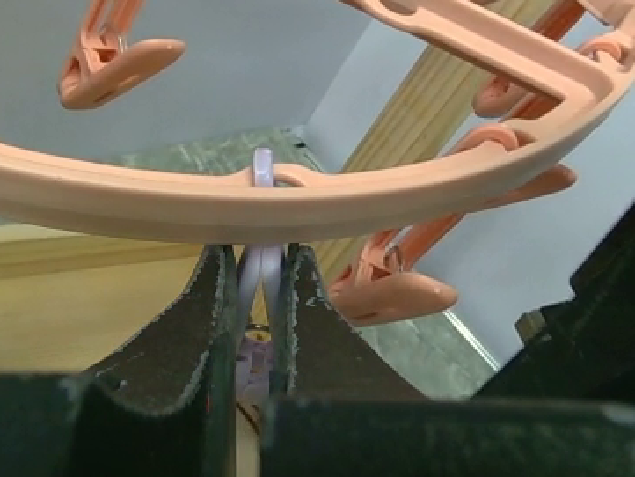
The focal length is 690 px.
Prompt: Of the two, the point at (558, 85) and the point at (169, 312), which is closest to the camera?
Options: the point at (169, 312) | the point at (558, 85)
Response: the point at (169, 312)

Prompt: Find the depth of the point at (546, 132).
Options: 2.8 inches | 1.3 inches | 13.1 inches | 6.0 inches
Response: 6.0 inches

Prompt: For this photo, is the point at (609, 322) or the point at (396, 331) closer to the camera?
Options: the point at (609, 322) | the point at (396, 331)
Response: the point at (609, 322)

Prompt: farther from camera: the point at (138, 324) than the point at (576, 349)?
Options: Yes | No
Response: Yes

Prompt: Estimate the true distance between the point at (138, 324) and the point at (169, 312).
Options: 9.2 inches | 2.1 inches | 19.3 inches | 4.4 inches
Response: 19.3 inches

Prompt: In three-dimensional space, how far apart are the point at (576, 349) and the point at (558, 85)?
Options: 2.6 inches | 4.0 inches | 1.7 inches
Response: 2.6 inches

